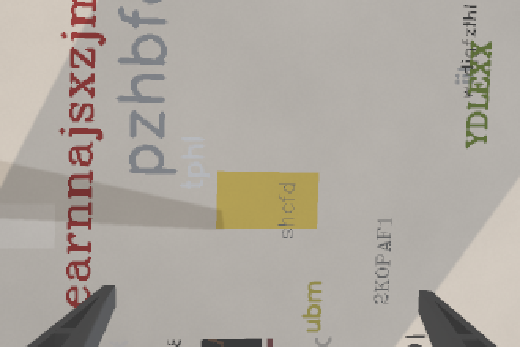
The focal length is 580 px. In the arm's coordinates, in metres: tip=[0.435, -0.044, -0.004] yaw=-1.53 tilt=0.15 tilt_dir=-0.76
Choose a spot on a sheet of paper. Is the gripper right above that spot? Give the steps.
Sheet of paper: pixel (237, 224)
Where the gripper would land: (256, 256)
Gap right in the picture ≈ -0.007 m
Gap up in the picture ≈ 0.011 m
Picture right, in the arm's axes = (cos(yaw), sin(yaw)) = (cos(-1.53), sin(-1.53)) = (0.041, -0.999)
Picture up, in the arm's axes = (-sin(yaw), cos(yaw)) = (0.999, 0.041)
Move = gap right × picture right + gap up × picture up = -0.007 × (0.041, -0.999) + 0.011 × (0.999, 0.041) = (0.011, 0.007) m
New position = tip + move = (0.435, -0.044) + (0.011, 0.007) = (0.446, -0.037) m
Distance to move = √(0.011² + 0.007²) = 0.013 m
Lined up (within 0.02 m)? 0.013 < 0.02, so yes
